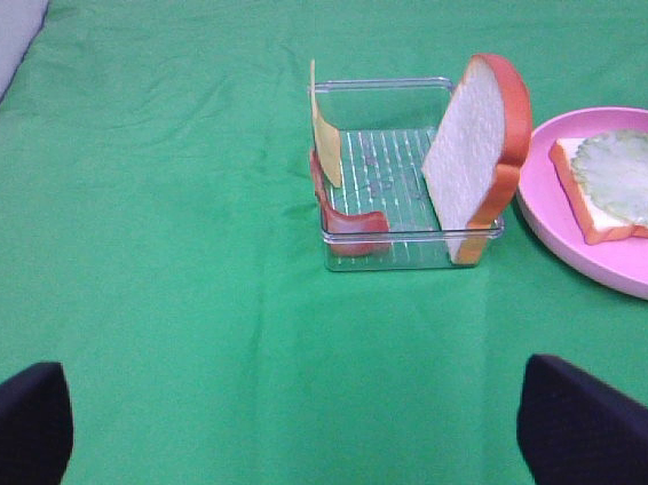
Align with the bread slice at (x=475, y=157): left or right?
Pretty sure it's right.
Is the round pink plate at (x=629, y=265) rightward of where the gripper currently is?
Yes
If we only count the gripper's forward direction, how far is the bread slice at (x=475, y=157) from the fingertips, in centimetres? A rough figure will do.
30 centimetres more.
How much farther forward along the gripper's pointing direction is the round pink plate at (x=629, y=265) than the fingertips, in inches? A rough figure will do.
Roughly 12 inches ahead of the tips.
